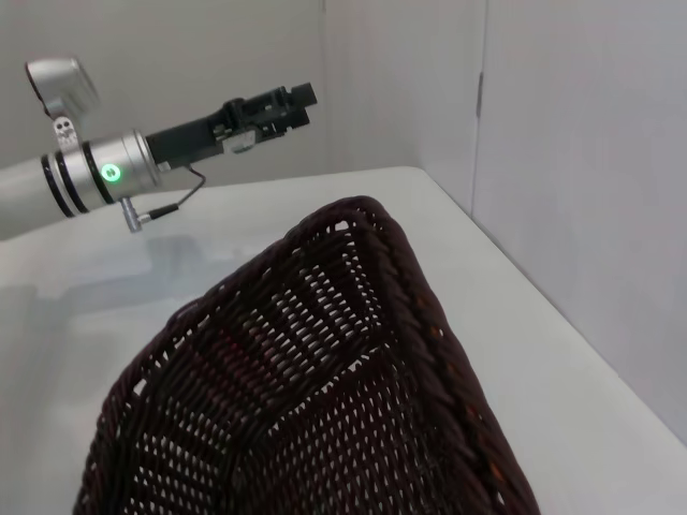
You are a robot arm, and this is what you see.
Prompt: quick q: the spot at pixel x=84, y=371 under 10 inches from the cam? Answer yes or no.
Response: No

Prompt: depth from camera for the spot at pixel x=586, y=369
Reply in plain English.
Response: The spot at pixel x=586, y=369 sits about 20.9 inches away.

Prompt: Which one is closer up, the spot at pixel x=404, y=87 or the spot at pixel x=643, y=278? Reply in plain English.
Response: It looks like the spot at pixel x=643, y=278 is nearer.

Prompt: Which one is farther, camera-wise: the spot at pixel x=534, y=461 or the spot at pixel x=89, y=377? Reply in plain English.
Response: Probably the spot at pixel x=89, y=377.

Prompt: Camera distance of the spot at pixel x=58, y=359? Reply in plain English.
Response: About 22.9 inches from the camera.

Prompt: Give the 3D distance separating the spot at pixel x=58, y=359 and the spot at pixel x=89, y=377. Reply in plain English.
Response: It comes to 1.8 inches.

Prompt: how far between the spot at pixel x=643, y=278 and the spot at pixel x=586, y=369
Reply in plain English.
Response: Around 4.0 inches.

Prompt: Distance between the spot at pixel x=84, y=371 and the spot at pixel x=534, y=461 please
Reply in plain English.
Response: The distance is about 14.8 inches.

